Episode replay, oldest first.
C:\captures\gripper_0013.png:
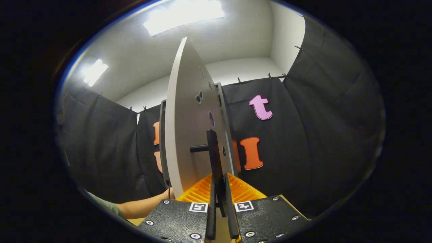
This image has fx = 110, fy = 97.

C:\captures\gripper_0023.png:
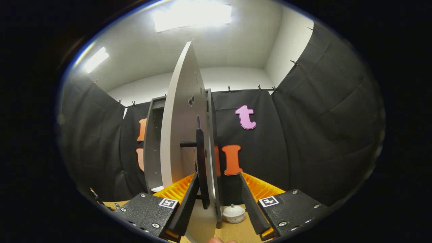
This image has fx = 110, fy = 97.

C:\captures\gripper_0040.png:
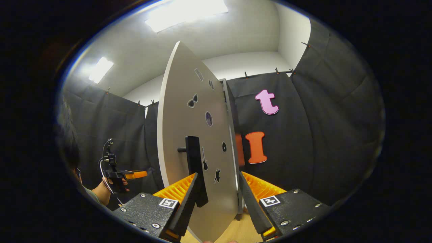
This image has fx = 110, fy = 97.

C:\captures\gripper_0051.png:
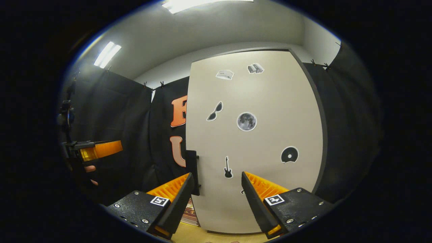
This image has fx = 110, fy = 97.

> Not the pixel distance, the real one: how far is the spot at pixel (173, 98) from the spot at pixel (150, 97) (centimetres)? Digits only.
28.8
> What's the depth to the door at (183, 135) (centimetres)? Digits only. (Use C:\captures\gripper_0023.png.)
17.3
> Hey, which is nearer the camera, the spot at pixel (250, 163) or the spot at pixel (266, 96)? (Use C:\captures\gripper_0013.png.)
spot at pixel (250, 163)
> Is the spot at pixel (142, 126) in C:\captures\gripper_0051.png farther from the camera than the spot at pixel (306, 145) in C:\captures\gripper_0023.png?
Yes.
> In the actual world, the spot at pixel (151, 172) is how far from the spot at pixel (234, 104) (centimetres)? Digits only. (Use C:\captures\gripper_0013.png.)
107.2
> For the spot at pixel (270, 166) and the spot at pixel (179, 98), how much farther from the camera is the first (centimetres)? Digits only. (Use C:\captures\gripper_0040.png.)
52.6
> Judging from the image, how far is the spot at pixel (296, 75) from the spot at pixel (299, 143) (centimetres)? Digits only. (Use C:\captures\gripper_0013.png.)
70.8
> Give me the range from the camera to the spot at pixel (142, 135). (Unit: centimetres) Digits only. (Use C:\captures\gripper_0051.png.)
74.9
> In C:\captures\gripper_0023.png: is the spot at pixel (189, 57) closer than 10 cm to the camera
No.
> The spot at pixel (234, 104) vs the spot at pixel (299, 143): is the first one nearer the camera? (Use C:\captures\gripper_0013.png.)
No.
